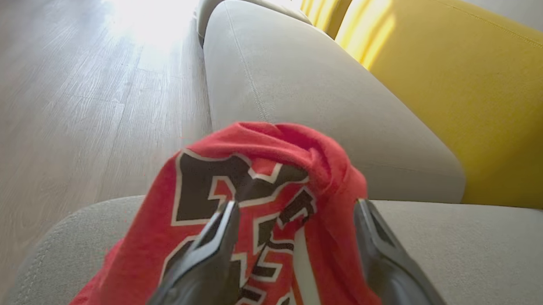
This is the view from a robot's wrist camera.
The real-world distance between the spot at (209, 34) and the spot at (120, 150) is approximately 648 millimeters.
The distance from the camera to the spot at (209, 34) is 1254 millimeters.
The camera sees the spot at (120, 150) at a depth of 865 millimeters.
